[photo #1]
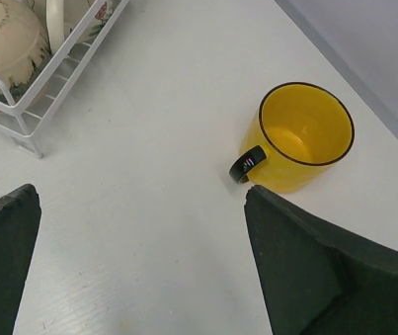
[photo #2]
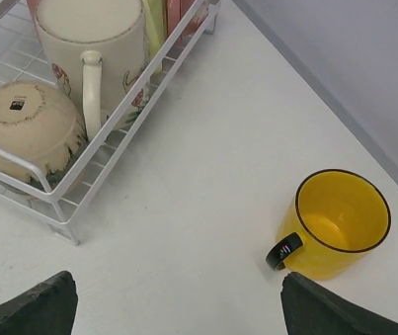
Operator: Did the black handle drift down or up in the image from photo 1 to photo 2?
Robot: down
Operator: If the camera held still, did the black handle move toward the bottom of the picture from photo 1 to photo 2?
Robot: yes
